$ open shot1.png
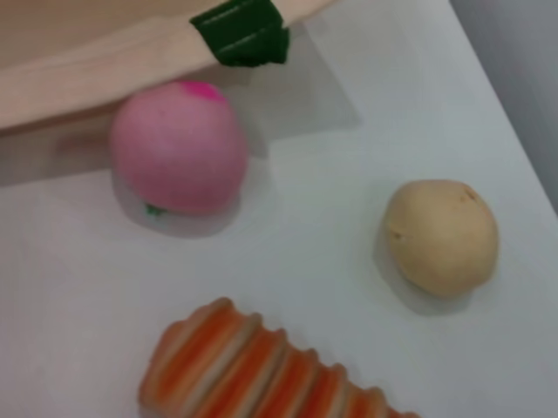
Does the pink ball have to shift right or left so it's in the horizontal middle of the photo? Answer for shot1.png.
right
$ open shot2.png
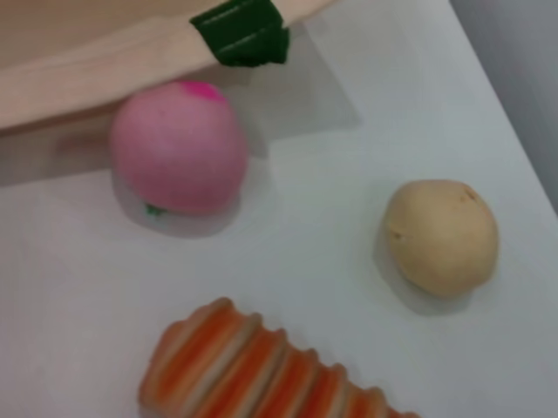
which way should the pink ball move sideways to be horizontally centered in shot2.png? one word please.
right
